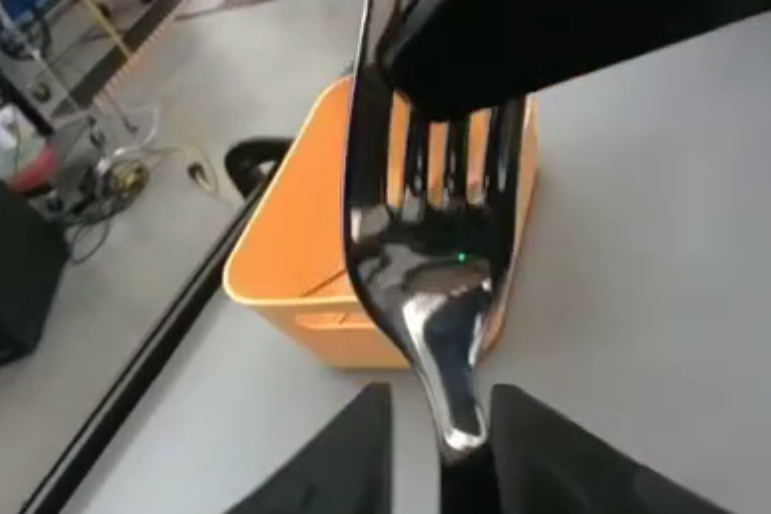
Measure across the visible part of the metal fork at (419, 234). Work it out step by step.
Actual span ≈ 2.5 cm
Opposite edges: (344, 231), (513, 239)
Span in pixels = √((513 - 344)² + (239 - 231)²) = 169 px
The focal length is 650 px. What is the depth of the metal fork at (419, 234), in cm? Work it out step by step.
Depth = focal length · actual span / span in pixels = 650 · 2.5 / 169 = 9.6 cm
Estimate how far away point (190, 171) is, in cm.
259.0
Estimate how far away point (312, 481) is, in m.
0.07
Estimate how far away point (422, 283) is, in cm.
9.2
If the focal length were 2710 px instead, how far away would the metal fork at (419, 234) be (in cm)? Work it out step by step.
Depth = focal length · actual span / span in pixels = 2710 · 2.5 / 169 = 40.1 cm
